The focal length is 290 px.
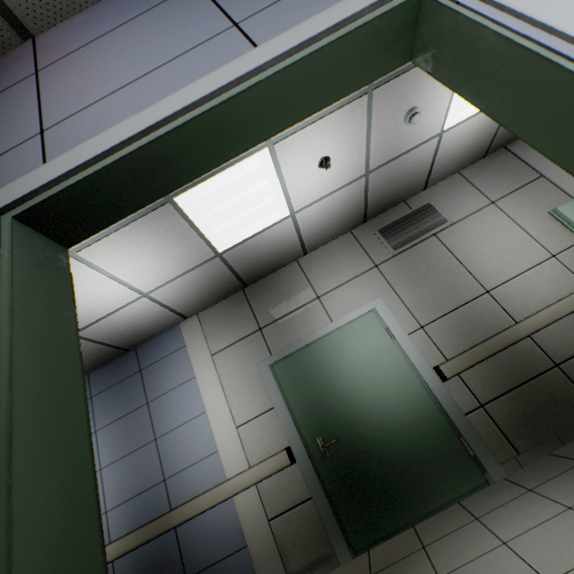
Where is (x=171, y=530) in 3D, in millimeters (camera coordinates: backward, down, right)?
(-3275, 2779, -1315)

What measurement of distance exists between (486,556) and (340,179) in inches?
133

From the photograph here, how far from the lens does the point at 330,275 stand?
4.09 m

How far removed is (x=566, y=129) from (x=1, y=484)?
1497 mm

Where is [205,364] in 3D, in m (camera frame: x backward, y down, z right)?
(-3.94, 1.07, -1.12)

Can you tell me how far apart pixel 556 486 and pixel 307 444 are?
2169 millimetres

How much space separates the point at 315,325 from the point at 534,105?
326cm

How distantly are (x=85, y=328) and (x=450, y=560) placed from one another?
13.5 ft

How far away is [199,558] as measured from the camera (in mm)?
3115

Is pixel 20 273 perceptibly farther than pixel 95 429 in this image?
No

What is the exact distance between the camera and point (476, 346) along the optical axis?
3.29 meters

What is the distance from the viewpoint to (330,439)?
3.27 m

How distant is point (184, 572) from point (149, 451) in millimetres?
1309

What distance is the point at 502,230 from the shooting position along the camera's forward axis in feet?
12.5

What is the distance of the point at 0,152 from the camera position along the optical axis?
41.9 inches

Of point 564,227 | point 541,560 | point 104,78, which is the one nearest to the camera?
point 104,78

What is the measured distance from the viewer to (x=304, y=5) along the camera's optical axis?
3.28ft

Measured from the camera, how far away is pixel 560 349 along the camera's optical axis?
314 cm

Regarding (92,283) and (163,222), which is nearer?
(163,222)

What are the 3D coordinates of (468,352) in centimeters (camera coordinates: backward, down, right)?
(-328, 74, 208)

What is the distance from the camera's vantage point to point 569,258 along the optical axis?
3482 millimetres

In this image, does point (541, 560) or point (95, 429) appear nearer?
point (541, 560)

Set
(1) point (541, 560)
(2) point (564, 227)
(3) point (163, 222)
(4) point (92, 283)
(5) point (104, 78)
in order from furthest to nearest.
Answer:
(2) point (564, 227) > (4) point (92, 283) > (3) point (163, 222) > (1) point (541, 560) > (5) point (104, 78)
